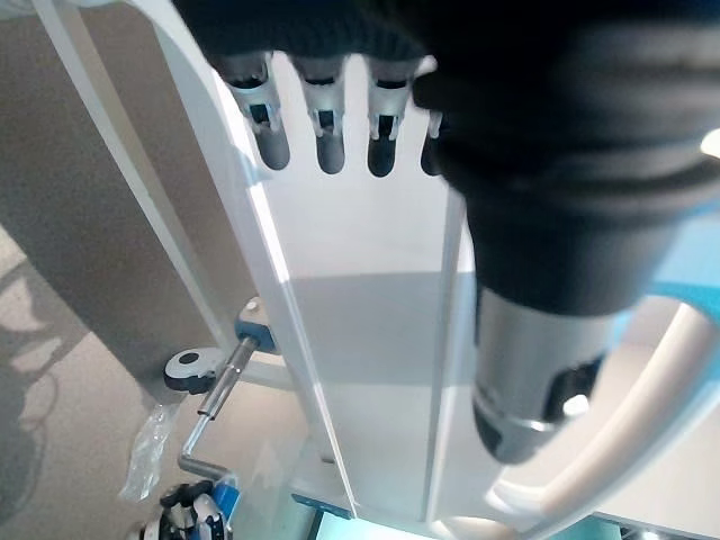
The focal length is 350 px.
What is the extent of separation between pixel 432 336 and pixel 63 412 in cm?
63.9

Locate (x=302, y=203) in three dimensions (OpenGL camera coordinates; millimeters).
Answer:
(-38, 50, -207)

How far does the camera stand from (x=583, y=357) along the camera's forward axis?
0.072 meters

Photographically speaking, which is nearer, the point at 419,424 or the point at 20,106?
the point at 419,424

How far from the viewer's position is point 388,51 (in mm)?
70

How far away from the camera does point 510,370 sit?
82 millimetres

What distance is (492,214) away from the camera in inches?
2.40

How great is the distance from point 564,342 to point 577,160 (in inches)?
1.46

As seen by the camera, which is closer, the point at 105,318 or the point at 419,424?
the point at 419,424

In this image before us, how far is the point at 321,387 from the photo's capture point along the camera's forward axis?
0.336m

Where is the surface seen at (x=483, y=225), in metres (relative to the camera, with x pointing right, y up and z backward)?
(0.021, 0.011, -0.064)

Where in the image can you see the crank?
(214, 399)

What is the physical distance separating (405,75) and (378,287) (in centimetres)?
13.8

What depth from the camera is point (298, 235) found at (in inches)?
8.82

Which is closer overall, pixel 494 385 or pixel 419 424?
pixel 494 385

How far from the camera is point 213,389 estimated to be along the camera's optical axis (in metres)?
0.341

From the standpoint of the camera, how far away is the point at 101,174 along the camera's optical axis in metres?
0.540

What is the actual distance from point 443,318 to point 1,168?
56.9 centimetres
